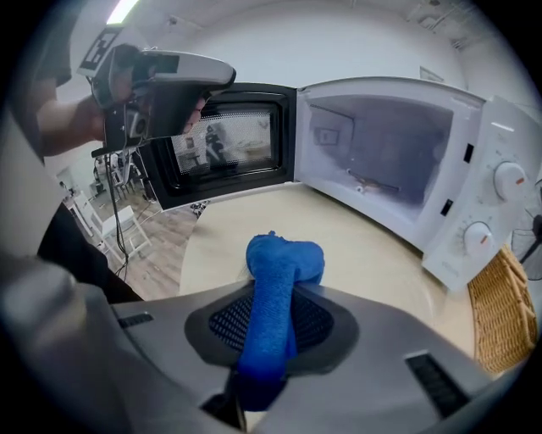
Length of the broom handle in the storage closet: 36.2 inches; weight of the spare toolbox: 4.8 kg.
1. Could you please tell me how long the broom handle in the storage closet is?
The broom handle in the storage closet is 36.2 inches long.
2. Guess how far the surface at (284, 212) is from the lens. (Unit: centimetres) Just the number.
25.8
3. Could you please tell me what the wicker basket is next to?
The white appliance with two knobs.
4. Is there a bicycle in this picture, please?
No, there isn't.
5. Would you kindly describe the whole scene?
A gripper holds a blue cloth over a pale tabletop, facing a white microwave with its door open. A person's hand holds another dark device on the left, and a woven basket sits on the right. White chairs stand on a wood-look floor in the background.
